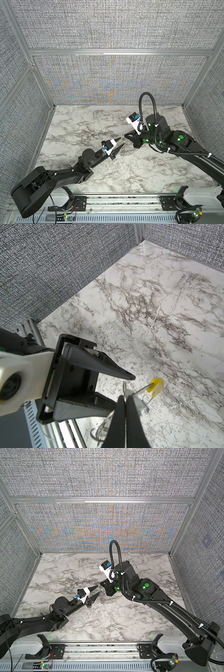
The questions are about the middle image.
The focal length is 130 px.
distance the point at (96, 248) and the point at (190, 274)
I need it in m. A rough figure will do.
0.47
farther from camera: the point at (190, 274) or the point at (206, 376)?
point at (190, 274)
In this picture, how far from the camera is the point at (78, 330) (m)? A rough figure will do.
0.54
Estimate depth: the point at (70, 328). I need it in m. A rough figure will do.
0.56
